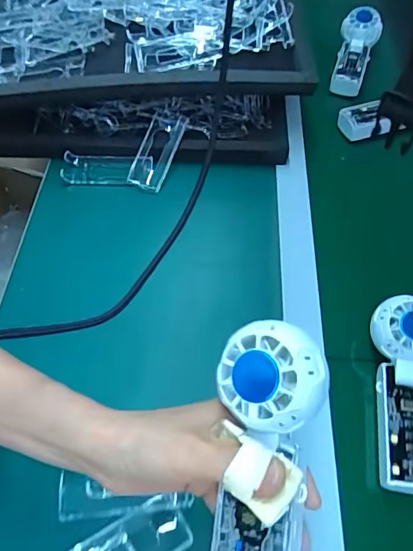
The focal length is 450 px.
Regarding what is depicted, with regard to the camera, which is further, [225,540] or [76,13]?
[76,13]

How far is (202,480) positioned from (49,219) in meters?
0.45

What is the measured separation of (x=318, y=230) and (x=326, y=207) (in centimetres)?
4.8

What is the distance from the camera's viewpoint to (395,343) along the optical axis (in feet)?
1.34

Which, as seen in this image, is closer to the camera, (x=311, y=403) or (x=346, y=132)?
(x=311, y=403)

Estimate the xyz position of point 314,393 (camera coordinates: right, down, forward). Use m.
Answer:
(0.058, 0.064, 0.241)

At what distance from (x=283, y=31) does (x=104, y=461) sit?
54.6 centimetres

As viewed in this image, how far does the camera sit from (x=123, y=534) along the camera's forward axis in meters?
0.35

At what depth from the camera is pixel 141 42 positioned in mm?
547

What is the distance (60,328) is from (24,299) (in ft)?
1.32

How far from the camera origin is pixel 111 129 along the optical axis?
582 mm

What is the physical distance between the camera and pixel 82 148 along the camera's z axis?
580mm

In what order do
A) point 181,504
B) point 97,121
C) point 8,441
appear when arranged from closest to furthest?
point 8,441 → point 181,504 → point 97,121

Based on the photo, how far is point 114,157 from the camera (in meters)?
0.58

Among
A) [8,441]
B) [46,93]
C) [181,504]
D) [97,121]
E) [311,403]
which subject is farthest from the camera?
[97,121]

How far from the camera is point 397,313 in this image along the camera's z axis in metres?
0.41

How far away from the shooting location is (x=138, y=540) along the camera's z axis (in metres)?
0.35

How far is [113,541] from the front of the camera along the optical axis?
1.144ft

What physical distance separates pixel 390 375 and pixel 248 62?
0.39 m

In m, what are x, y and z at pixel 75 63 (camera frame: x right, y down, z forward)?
(-0.164, -0.266, 0.560)

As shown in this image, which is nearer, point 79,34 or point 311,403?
point 311,403

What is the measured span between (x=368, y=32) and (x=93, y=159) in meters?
0.47

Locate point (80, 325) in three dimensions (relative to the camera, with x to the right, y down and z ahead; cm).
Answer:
(-7.4, 2.9, 26.5)
